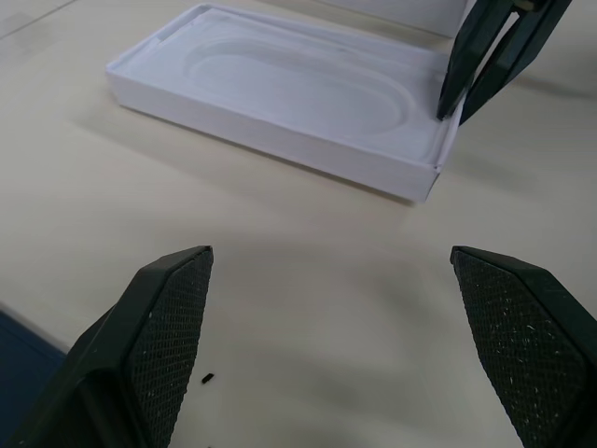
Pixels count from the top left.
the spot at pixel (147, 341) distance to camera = 6.3 cm
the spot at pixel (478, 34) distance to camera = 16.1 cm
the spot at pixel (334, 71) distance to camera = 21.1 cm
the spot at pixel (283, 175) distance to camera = 17.8 cm
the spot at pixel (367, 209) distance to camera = 16.7 cm
